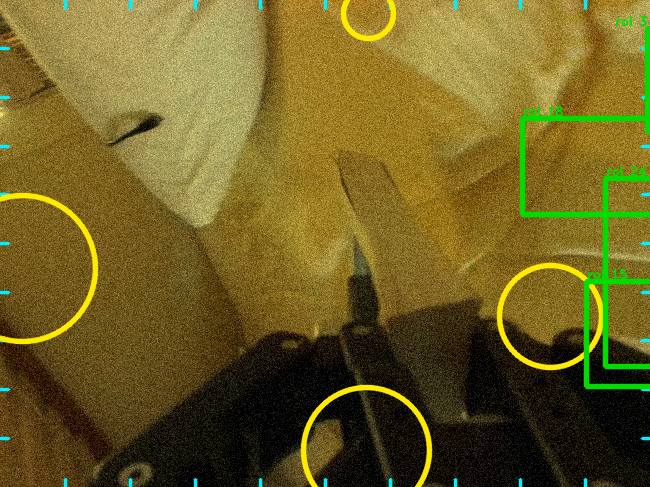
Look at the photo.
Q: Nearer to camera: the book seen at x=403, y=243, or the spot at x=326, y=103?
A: The book seen at x=403, y=243.
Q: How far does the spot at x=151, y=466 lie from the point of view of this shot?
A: 82 millimeters.
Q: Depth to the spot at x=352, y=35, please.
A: 376 millimeters.
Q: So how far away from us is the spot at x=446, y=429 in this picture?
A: 94 millimeters.
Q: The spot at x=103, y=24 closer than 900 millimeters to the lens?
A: Yep.
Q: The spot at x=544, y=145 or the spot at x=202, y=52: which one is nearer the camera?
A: The spot at x=544, y=145.
